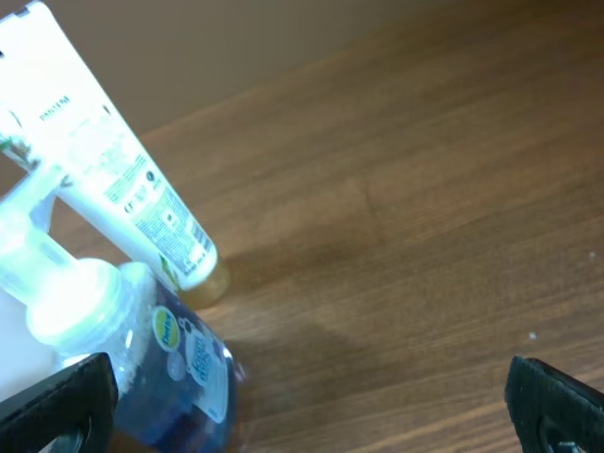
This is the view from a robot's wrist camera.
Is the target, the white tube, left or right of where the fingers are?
Left
